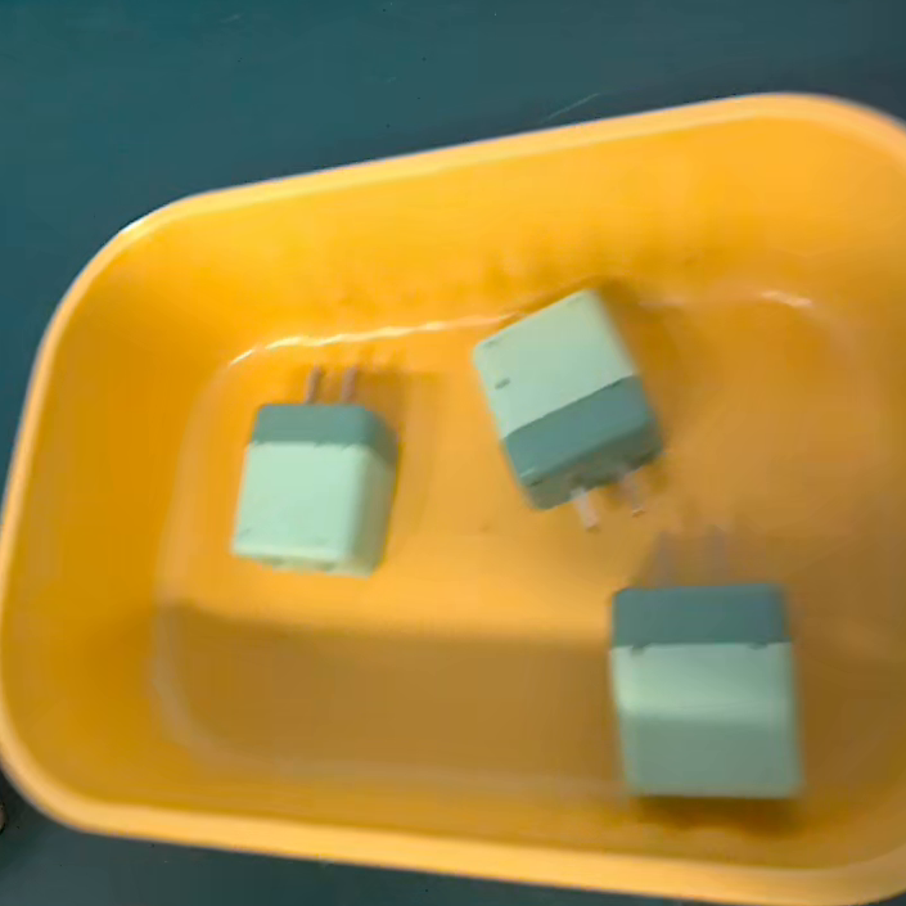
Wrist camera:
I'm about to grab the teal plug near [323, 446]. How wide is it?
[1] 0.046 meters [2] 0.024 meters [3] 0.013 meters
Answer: 1
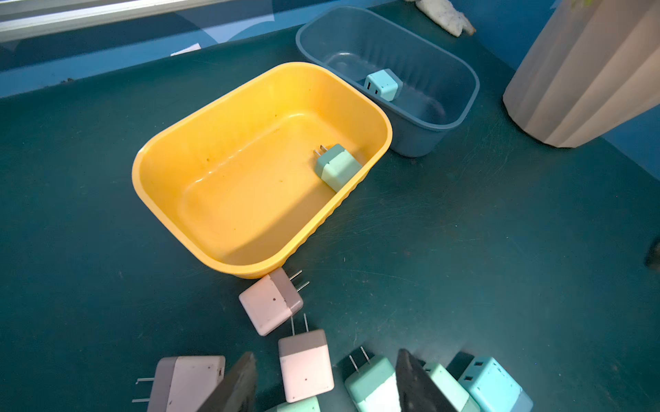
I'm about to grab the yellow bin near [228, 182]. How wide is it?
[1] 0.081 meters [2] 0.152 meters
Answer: 2
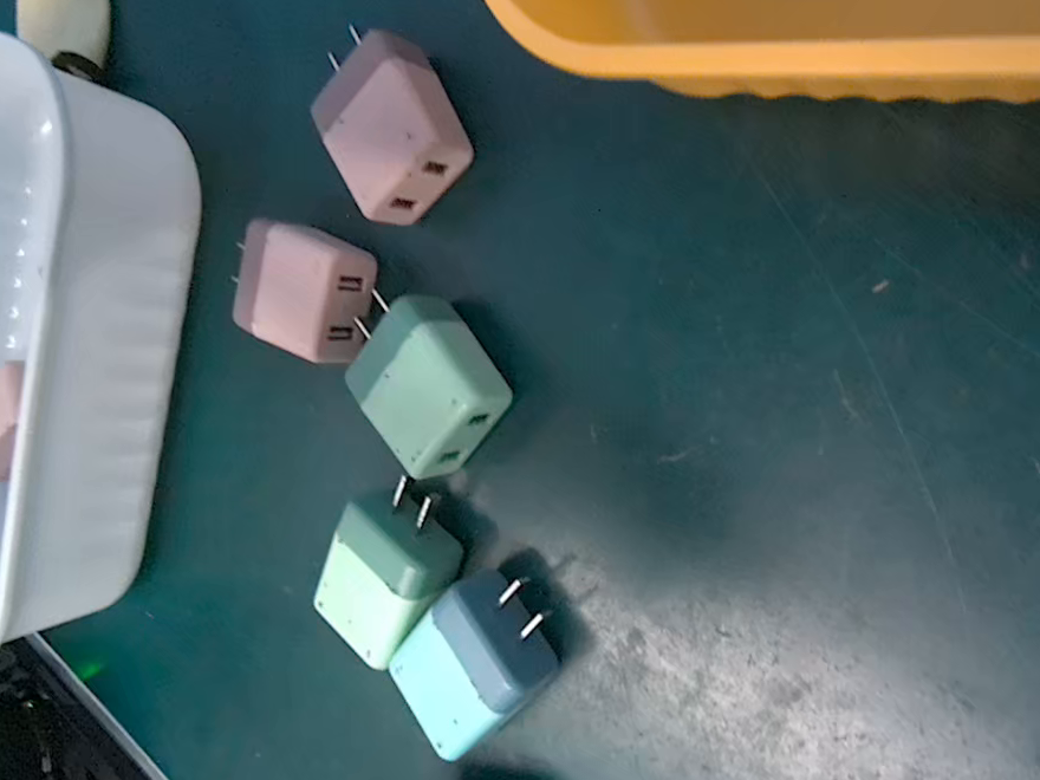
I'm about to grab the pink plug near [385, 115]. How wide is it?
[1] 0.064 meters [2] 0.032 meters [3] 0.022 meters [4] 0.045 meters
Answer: 4
